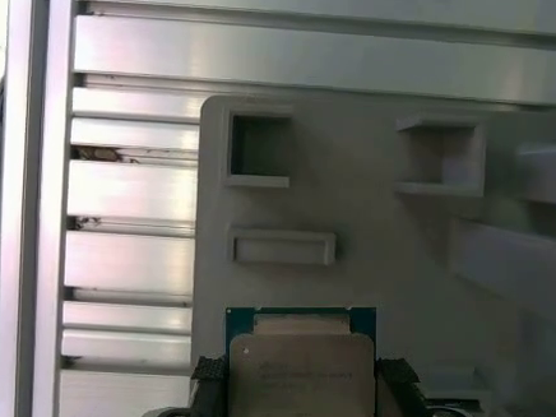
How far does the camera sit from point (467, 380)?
around 280 mm
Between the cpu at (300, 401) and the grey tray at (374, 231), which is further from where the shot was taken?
the grey tray
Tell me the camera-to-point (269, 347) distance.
around 145 mm
